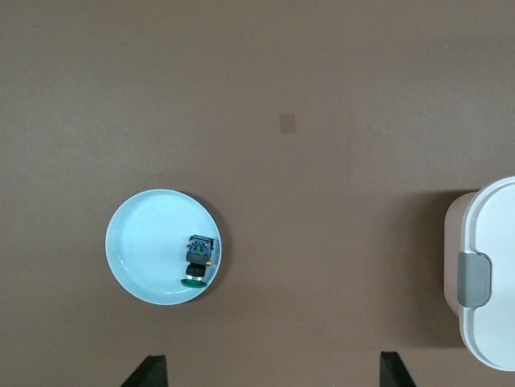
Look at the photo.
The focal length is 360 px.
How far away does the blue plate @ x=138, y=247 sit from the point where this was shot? 583 millimetres
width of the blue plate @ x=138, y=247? 185 millimetres
